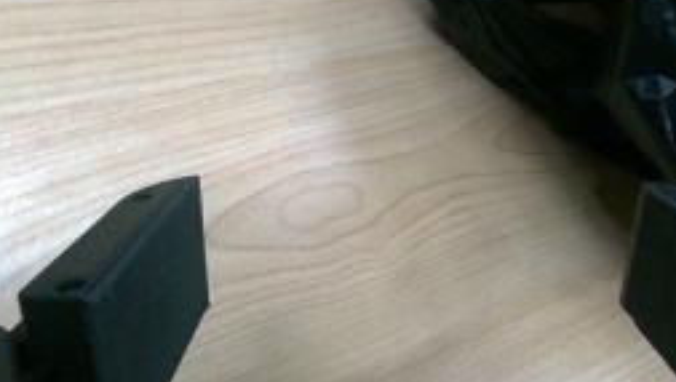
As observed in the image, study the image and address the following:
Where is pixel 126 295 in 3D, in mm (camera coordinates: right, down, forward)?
(-26, 13, 73)

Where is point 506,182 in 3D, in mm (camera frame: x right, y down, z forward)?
(53, -3, 181)

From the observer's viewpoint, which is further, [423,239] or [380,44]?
[380,44]

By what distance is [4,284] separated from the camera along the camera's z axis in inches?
5.09

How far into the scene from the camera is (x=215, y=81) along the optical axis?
0.170 m

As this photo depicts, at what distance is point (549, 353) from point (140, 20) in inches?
5.94

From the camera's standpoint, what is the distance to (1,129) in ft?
0.480

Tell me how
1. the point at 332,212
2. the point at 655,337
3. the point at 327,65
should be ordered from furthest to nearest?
1. the point at 327,65
2. the point at 332,212
3. the point at 655,337

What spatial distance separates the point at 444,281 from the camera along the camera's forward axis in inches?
6.21

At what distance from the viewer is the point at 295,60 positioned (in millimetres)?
182

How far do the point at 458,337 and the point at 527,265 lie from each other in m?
0.034

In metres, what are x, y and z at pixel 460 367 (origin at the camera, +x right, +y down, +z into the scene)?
(0.032, 0.045, 0.147)

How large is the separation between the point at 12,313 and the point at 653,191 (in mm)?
128

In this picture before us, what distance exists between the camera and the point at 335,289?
0.149 m

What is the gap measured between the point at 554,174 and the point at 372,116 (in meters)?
0.064

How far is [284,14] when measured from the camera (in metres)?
0.191

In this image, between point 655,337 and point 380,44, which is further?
point 380,44

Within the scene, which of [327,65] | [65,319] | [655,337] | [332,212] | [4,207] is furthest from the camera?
[327,65]

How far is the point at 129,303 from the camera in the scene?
74mm

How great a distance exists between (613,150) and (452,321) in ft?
0.287

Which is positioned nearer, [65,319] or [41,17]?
[65,319]

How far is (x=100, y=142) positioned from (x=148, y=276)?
8.4 cm

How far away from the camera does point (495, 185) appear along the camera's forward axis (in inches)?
7.05
